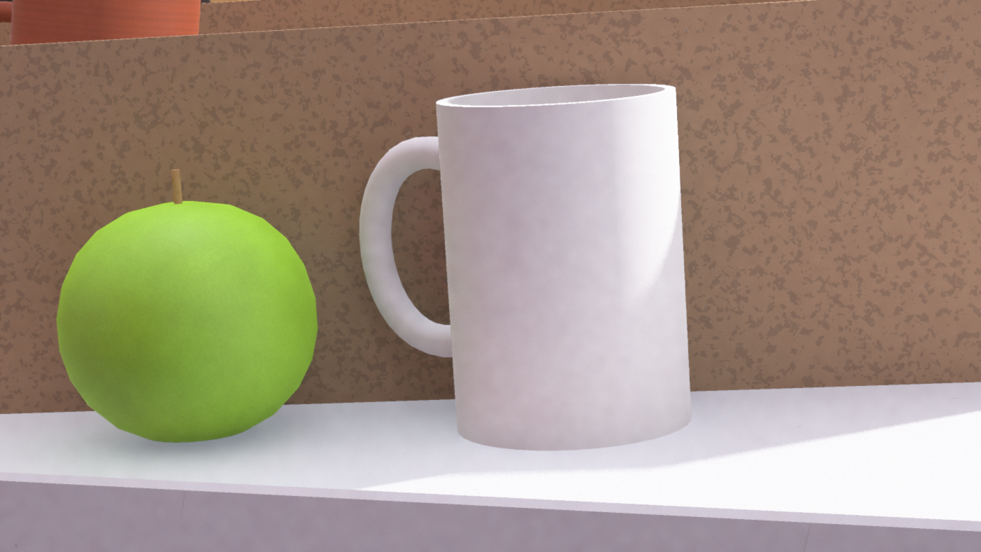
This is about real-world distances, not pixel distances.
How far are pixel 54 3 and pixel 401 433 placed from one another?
410 mm

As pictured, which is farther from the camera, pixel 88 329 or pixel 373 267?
pixel 373 267

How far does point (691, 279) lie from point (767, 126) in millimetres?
53

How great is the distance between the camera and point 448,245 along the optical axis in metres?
0.642

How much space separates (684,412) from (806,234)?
0.247 feet

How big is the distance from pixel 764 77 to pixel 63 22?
1.392 ft

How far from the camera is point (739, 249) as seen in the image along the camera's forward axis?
2.243ft

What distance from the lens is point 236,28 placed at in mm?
1096

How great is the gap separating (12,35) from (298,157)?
365 millimetres

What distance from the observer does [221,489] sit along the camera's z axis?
0.611 metres

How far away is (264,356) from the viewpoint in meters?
0.639

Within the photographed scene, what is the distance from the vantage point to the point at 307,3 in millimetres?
1089

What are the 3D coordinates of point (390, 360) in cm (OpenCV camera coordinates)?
(-3.2, 2.7, 70.4)

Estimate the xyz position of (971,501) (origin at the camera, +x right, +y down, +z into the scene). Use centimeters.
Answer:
(11.9, 5.6, 54.5)

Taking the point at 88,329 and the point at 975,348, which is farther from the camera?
the point at 975,348

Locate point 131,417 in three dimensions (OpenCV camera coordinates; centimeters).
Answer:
(-10.5, 4.1, 64.2)

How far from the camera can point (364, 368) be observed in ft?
2.314

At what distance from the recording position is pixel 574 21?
67.9 centimetres

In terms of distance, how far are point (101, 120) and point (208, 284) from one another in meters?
0.100

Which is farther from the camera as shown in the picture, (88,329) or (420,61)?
(420,61)

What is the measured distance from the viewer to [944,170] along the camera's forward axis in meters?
0.672
